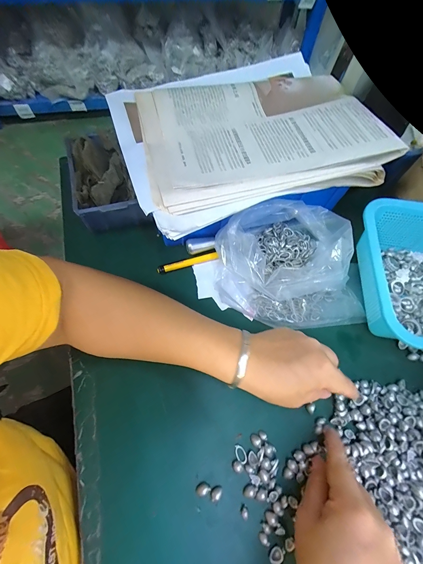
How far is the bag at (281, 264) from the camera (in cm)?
31.6
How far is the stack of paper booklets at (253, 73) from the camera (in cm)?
31.3
